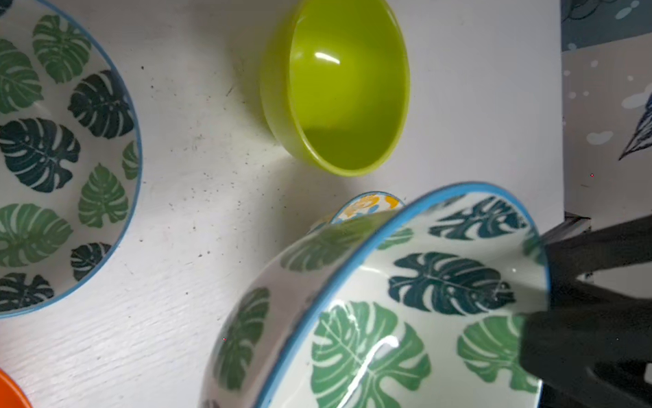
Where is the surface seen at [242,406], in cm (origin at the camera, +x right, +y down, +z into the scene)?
(-1.4, 3.2, 7.6)

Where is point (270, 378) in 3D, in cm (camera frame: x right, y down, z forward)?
(-1.0, 2.8, 7.7)

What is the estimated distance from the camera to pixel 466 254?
14.6 cm

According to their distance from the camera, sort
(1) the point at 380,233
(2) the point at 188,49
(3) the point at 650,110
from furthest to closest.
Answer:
(3) the point at 650,110
(2) the point at 188,49
(1) the point at 380,233

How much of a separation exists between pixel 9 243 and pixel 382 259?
163mm

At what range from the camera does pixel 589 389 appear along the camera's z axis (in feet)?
0.411

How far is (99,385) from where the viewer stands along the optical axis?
239 mm

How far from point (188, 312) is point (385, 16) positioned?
217 mm

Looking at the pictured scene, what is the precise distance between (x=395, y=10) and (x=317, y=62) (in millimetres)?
126

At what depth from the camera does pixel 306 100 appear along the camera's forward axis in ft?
1.085

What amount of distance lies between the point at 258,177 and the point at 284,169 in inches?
0.93

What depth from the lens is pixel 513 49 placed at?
568mm

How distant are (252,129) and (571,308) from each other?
8.63 inches

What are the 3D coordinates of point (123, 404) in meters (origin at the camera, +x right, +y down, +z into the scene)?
(-0.120, 0.112, 0.250)

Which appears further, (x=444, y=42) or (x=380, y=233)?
(x=444, y=42)

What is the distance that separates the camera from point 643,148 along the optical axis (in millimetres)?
692

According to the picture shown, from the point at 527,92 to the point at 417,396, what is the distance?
19.85 inches

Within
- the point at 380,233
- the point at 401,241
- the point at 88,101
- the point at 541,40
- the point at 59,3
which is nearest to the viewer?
the point at 380,233

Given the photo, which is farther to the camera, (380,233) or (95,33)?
(95,33)

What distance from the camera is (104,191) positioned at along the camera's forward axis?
0.652 ft

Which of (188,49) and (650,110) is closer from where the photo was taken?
(188,49)

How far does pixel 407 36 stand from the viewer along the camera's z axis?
43.1 centimetres

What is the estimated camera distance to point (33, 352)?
212 mm
